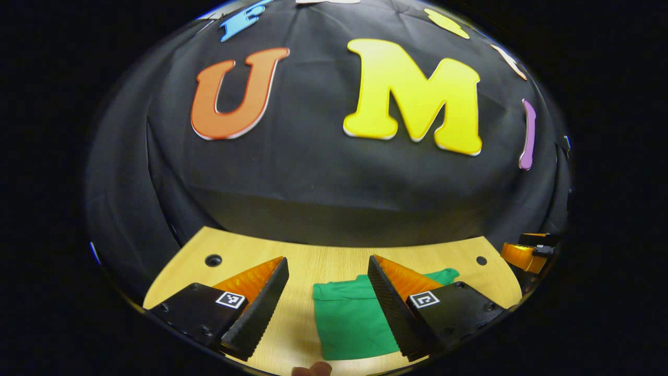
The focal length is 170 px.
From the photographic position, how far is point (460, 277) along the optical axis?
1.022 feet

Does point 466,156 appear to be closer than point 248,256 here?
Yes

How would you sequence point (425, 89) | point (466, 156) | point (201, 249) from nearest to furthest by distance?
point (425, 89)
point (466, 156)
point (201, 249)

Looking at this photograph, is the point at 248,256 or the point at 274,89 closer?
the point at 274,89

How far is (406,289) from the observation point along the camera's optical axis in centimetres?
8.1

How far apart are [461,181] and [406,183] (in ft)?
0.53

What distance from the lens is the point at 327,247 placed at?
468mm

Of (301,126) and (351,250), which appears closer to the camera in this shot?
(301,126)

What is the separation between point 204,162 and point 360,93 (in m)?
0.42

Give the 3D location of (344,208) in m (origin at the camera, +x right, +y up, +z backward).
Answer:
(0.027, -0.044, -0.383)

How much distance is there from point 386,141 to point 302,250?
1.276ft

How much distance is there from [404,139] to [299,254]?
421 mm

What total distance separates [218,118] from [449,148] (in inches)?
21.60

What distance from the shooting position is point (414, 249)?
0.45 meters

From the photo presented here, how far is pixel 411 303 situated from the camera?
6.0cm

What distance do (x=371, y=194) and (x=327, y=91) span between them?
0.26 metres

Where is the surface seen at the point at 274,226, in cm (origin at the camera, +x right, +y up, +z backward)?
(-16.1, -10.9, -42.7)

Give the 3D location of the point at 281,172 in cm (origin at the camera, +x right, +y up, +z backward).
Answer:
(-11.2, 4.9, -34.8)

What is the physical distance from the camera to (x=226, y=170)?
0.35 metres

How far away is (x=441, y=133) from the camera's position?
0.937ft

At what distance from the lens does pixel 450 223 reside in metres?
0.40

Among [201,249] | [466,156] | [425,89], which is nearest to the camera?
[425,89]

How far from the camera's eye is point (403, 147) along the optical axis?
1.021 feet
